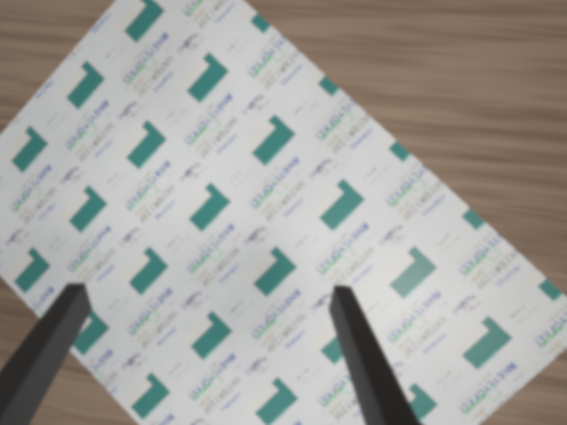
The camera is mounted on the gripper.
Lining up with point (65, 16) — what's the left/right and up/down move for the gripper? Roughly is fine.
Move 0.09 metres to the left and 0.09 metres up.

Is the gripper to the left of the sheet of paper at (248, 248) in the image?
Yes.

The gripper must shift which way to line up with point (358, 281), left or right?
Right, that's it.

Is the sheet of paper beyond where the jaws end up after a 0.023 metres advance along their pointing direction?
Yes.

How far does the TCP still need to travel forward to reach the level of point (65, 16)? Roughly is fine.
About 0.13 metres, forward only.

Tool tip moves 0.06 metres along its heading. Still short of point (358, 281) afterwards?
No.

